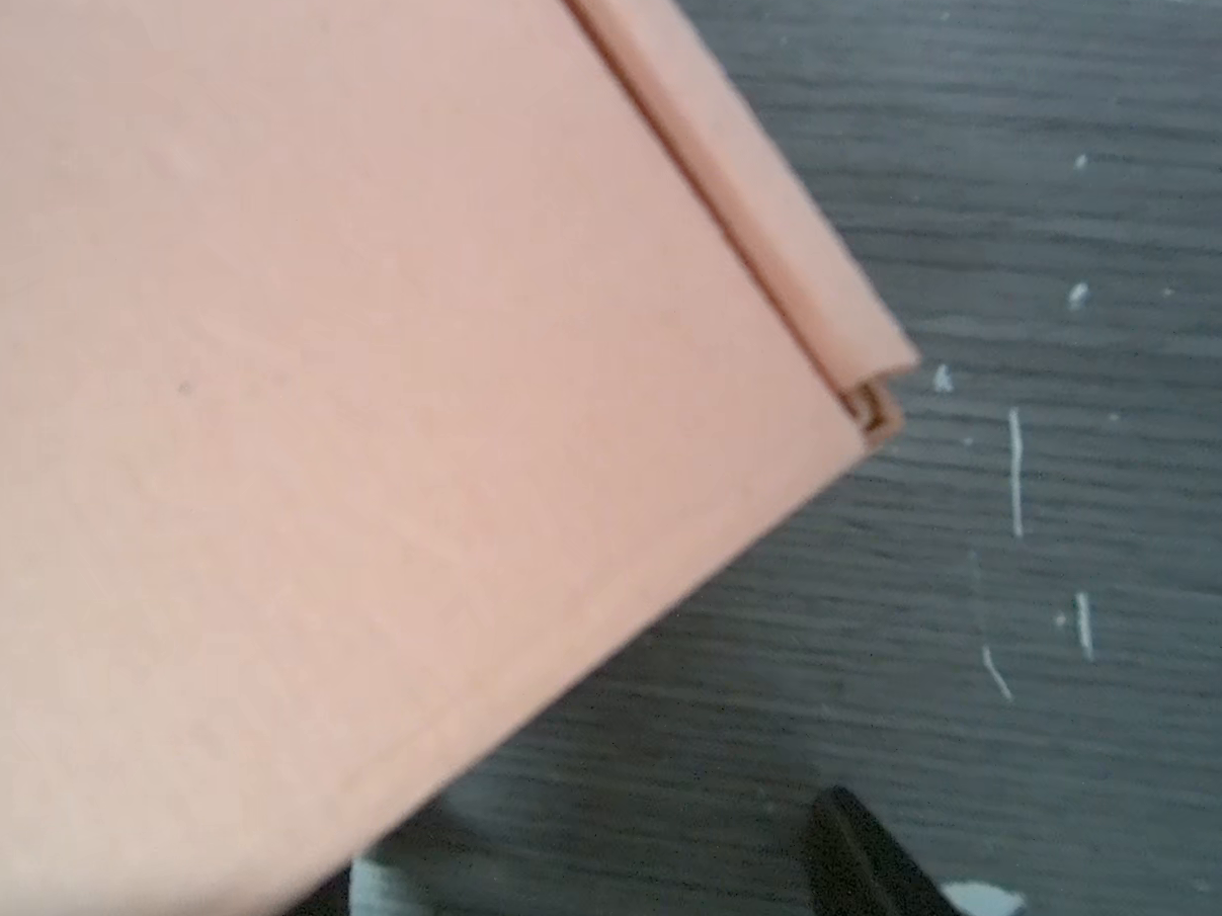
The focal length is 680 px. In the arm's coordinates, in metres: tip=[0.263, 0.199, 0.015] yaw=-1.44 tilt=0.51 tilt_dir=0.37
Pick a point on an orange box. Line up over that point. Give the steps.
Orange box: pixel (273, 314)
Where the gripper would land: (582, 803)
Offset right in the picture ≈ -0.020 m
Offset up in the picture ≈ 0.059 m
Picture right, in the arm's axes = (cos(yaw), sin(yaw)) = (cos(-1.44), sin(-1.44)) = (0.130, -0.991)
Picture up, in the arm's axes = (-sin(yaw), cos(yaw)) = (0.991, 0.130)
Move = offset right × picture right + offset up × picture up = -0.020 × (0.130, -0.991) + 0.059 × (0.991, 0.130) = (0.056, 0.027) m
New position = tip + move = (0.263, 0.199) + (0.056, 0.027) = (0.319, 0.226) m
Distance to move = √(0.056² + 0.027²) = 0.062 m
Already lined up (within 0.02 m)? 0.062 ≥ 0.02, so no
